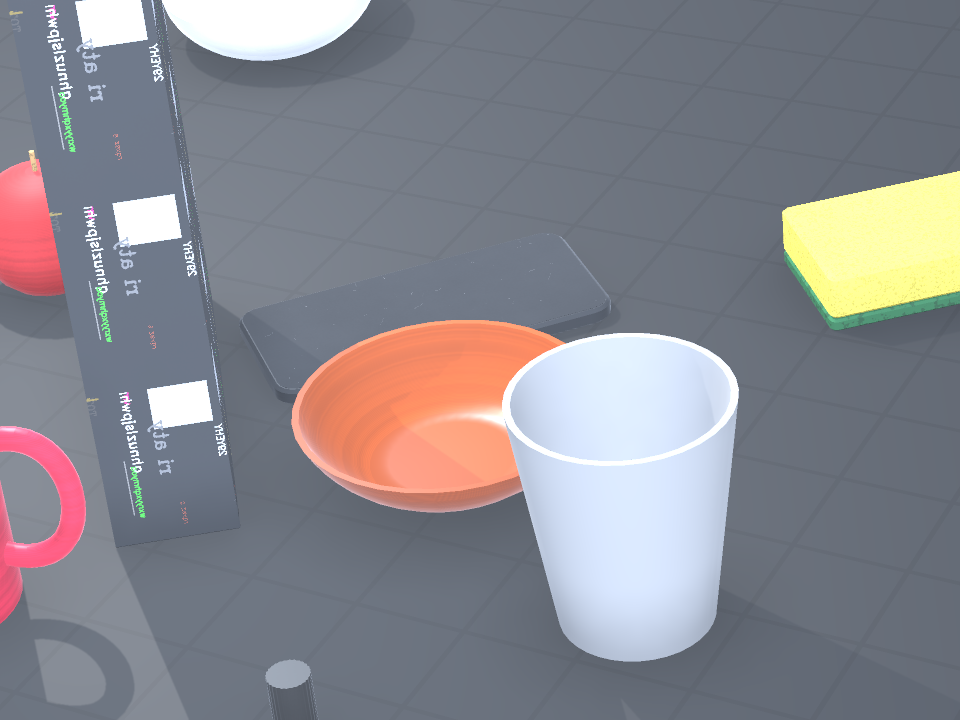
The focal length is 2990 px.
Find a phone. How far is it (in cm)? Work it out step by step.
Location: (422, 294)
Opposite edges: (256, 360), (589, 272)
Size in pixels = sqrt((589 - 256)**2 + (360 - 272)**2) = 344 px
Actual size ~ 16.1 cm
Depth = focal length * actual size / size in pixels = 2990 * 16.1 / 344 = 139.9 cm
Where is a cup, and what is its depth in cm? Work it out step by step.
Location: (627, 515)
Opposite edges: (594, 654), (627, 333)
Size in pixels = sqrt((627 - 594)**2 + (654 - 333)**2) = 323 px
Actual size ~ 12.5 cm
Depth = focal length * actual size / size in pixels = 2990 * 12.5 / 323 = 115.7 cm
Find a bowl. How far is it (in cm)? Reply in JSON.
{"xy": [419, 414], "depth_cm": 130.4}
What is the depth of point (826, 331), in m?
1.339
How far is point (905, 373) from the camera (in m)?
1.305
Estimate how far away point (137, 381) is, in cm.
120.8
